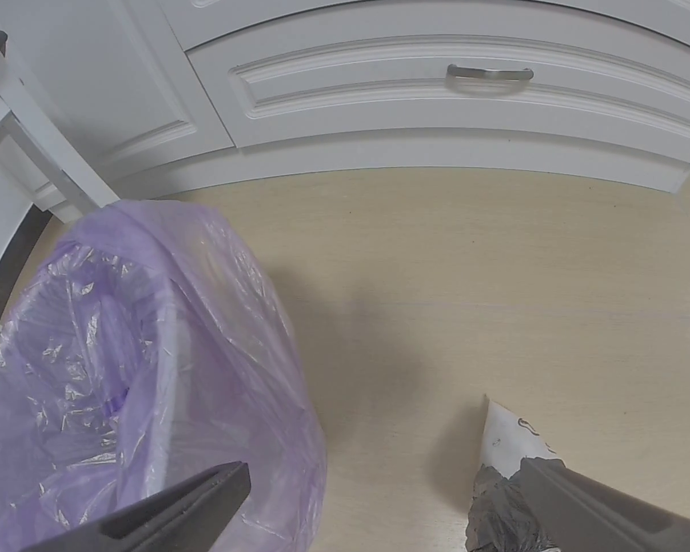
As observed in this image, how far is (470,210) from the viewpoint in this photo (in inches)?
16.23

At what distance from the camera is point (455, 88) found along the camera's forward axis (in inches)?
13.77

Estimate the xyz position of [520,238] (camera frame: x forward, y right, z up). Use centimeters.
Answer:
(36.8, 23.9, 5.7)

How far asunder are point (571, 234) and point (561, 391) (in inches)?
9.12

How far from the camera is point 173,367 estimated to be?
0.330 ft

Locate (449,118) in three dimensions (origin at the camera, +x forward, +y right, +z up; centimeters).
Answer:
(38.7, 14.3, 22.8)

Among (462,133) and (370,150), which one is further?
(370,150)

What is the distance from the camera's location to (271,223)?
491 mm

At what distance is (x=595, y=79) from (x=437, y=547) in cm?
57.6

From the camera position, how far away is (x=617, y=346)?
0.257m

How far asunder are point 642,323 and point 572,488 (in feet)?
1.223

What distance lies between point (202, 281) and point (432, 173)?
430mm

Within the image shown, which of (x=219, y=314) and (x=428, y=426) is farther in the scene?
(x=428, y=426)

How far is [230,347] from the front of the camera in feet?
0.411

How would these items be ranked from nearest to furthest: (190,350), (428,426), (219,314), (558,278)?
(190,350)
(219,314)
(428,426)
(558,278)

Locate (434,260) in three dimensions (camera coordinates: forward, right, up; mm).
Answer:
(380, 118, 21)

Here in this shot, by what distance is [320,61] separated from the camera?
35.5 cm

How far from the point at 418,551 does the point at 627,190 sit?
0.618m

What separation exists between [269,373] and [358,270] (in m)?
0.277

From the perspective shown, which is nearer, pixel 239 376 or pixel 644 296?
pixel 239 376

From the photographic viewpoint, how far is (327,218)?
46.7 centimetres

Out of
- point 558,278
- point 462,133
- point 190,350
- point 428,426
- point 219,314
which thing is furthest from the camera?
point 462,133

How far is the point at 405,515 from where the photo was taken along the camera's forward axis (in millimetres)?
228
